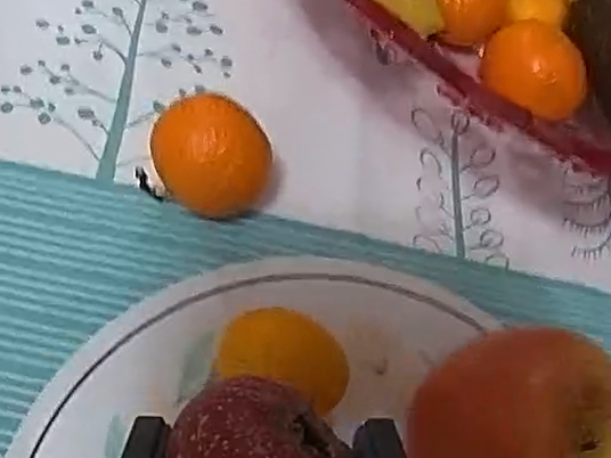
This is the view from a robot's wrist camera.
(1) The small orange located at [209, 153] narrower than 0.01 metres? True or false?
Solution: False.
(2) Does the small orange located at [209, 153] need to be pushed right or left to be horizontally centred in the photo?
Solution: Right.
